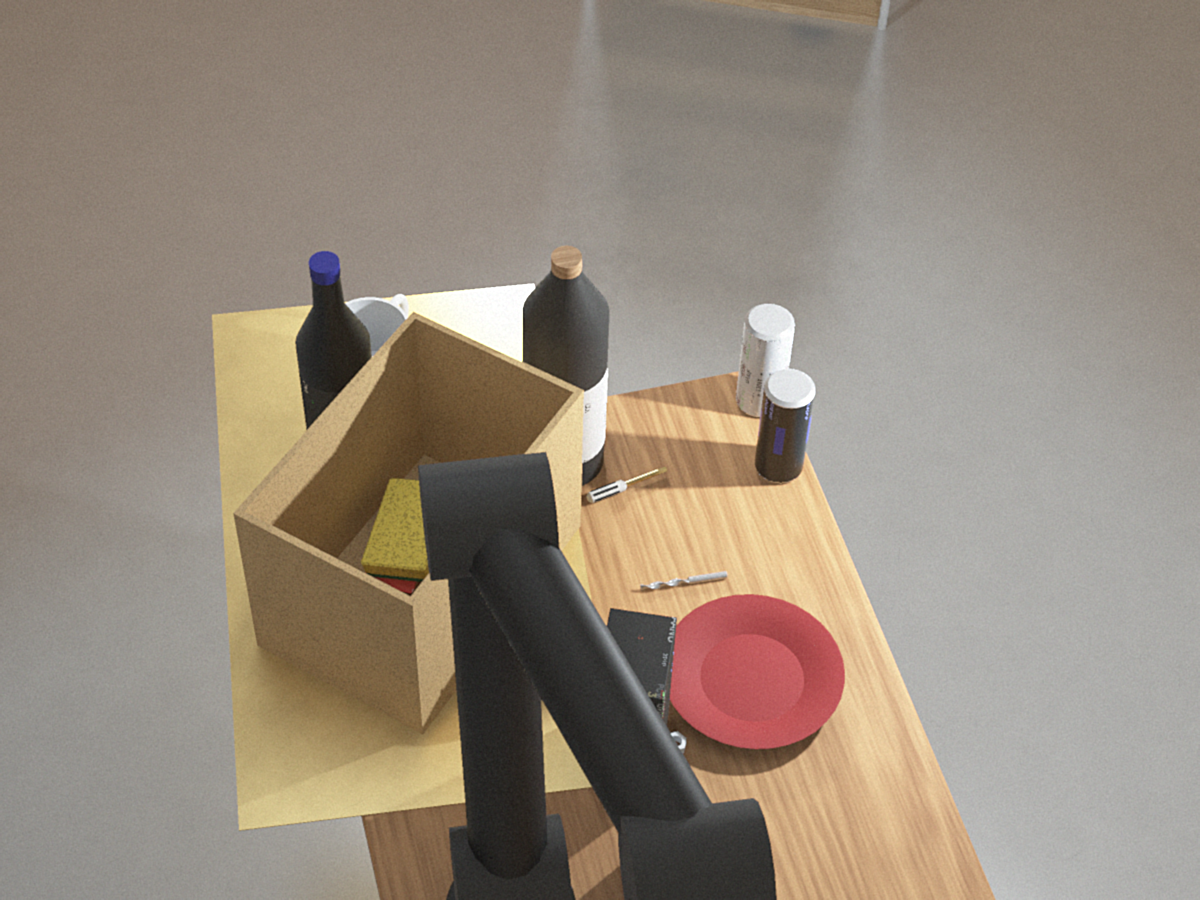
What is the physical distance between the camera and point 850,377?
3.275 metres

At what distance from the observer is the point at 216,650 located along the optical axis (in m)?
2.933

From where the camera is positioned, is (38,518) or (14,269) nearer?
(38,518)

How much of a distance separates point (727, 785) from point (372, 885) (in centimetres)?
80.8

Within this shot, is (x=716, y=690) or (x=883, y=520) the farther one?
(x=883, y=520)

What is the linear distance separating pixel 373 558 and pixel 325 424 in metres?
0.168

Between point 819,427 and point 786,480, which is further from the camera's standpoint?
point 819,427

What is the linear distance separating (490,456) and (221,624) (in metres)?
0.866

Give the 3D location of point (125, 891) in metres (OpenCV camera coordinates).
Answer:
(-0.602, 0.560, 2.700)

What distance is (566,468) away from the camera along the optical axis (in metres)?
2.131

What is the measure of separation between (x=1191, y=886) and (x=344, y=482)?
1291 millimetres

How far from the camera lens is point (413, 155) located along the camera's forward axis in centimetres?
356.4

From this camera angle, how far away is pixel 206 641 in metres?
2.942

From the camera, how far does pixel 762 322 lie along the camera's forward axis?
7.418 ft

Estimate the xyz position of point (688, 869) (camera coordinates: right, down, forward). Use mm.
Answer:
(62, 293, 1486)

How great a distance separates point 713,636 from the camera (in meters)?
2.159

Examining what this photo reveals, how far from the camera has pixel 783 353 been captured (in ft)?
7.461
